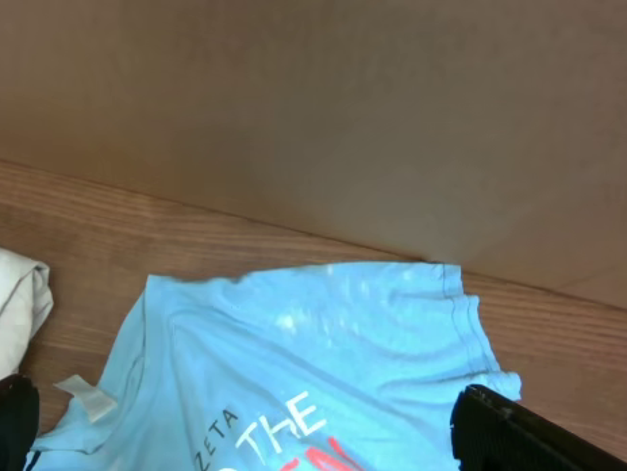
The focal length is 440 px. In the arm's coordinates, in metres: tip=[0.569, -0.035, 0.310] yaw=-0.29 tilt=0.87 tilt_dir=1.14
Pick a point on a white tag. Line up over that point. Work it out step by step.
White tag: pixel (95, 399)
Where the gripper would land: (190, 422)
Error right in the image ≈ -0.082 m
Error up in the image ≈ 0.016 m
Image right, in the arm's axes = (cos(yaw), sin(yaw)) = (cos(-0.29), sin(-0.29)) = (0.958, -0.286)
Image up, in the arm's axes = (-sin(yaw), cos(yaw)) = (0.286, 0.958)
Move = error right · image right + error up · image up = -0.082 · (0.958, -0.286) + 0.016 · (0.286, 0.958) = (-0.074, 0.039) m
New position = tip + move = (0.569, -0.035) + (-0.074, 0.039) = (0.495, 0.004) m
Length of the move = √((-0.074)² + 0.039²) = 0.084 m
Lined up already (within 0.02 m)? 0.084 ≥ 0.02, so no
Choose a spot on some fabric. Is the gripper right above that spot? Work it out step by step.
Fabric: pixel (288, 372)
Where the gripper would land: (190, 422)
Error right in the image ≈ 0.087 m
Error up in the image ≈ 0.043 m
Image right, in the arm's axes = (cos(yaw), sin(yaw)) = (cos(-0.29), sin(-0.29)) = (0.958, -0.286)
Image up, in the arm's axes = (-sin(yaw), cos(yaw)) = (0.286, 0.958)
Move = error right · image right + error up · image up = 0.087 · (0.958, -0.286) + 0.043 · (0.286, 0.958) = (0.096, 0.016) m
New position = tip + move = (0.569, -0.035) + (0.096, 0.016) = (0.665, -0.019) m
Length of the move = √(0.096² + 0.016²) = 0.097 m
Lined up (within 0.02 m)? 0.097 ≥ 0.02, so no
